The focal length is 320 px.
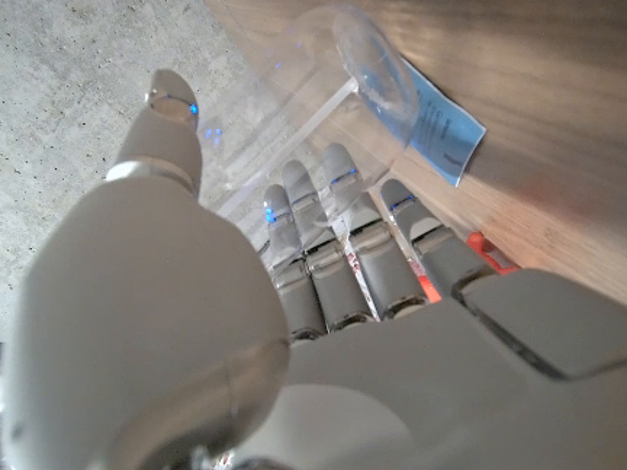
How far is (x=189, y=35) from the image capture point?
25.76 inches

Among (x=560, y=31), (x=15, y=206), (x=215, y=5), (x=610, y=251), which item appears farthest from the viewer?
(x=15, y=206)

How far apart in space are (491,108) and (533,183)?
0.036 meters

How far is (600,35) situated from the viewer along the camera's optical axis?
0.079 meters

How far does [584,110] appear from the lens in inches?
3.78

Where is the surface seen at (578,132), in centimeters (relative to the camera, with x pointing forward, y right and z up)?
(10.3, 7.7, 2.7)

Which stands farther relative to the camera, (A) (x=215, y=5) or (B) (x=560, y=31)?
(A) (x=215, y=5)

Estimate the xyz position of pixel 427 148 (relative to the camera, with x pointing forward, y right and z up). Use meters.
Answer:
(0.191, 0.064, 0.045)

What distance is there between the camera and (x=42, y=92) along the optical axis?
0.593 metres

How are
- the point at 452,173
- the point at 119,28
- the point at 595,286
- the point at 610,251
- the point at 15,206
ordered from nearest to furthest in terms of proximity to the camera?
the point at 610,251, the point at 595,286, the point at 452,173, the point at 119,28, the point at 15,206

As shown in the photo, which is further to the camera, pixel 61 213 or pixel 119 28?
pixel 61 213

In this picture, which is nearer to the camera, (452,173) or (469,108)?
(469,108)

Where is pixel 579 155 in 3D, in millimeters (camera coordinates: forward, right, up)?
(108, 82, 22)

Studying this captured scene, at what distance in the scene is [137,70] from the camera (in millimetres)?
643

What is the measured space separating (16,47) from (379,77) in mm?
743

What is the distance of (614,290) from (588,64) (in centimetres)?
10.1

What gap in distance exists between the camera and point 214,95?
0.729m

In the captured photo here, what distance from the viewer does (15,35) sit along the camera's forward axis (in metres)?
0.539

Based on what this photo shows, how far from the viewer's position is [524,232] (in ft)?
0.579

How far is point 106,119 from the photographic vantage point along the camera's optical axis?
0.661 m

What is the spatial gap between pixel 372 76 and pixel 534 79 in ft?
0.163

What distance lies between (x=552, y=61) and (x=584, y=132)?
2.3 cm
